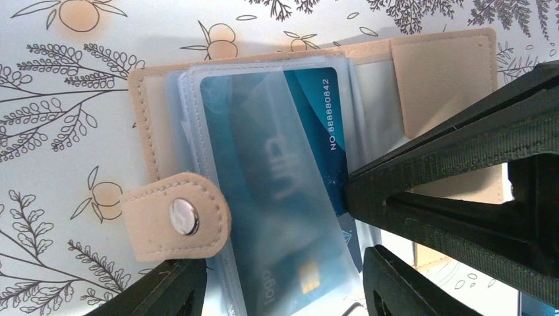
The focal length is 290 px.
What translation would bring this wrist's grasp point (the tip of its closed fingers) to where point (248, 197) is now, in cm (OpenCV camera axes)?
(-1.3, -2.0, 0.4)

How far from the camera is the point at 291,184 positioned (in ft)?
0.34

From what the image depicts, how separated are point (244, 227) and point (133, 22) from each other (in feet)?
0.27

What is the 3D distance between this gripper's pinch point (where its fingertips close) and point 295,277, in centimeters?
1.6

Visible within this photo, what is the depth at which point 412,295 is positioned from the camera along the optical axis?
61mm

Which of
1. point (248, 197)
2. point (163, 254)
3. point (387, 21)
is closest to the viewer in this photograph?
point (163, 254)

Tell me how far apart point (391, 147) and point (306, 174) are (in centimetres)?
4.2

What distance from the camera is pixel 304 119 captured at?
0.337 feet

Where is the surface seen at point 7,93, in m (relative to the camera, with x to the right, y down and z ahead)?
(-0.087, -0.020, 0.090)

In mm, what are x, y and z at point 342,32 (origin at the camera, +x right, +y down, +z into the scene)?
(26, -52, 119)

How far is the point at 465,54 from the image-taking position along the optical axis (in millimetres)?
128

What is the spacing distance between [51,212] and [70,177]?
0.01 meters

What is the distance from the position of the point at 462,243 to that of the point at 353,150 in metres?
0.05

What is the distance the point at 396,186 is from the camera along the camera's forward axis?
0.10m

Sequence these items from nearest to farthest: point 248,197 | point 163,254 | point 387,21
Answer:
point 163,254 < point 248,197 < point 387,21

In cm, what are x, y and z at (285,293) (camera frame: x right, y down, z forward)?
(0.2, 5.1, 10.6)

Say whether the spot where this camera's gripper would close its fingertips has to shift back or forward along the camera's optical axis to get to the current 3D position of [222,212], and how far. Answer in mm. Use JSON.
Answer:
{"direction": "back", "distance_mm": 26}

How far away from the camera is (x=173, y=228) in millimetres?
74

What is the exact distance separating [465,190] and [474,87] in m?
0.05

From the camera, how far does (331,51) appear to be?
0.12 metres

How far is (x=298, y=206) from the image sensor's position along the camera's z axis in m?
0.10

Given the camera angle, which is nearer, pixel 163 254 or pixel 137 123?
pixel 163 254

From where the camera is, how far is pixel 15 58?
0.295ft

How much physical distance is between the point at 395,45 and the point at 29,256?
0.15 m

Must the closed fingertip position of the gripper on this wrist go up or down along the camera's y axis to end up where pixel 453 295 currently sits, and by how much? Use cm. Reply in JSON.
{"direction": "down", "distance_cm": 3.6}

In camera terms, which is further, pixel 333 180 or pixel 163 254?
pixel 333 180

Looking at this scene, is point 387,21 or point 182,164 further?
point 387,21
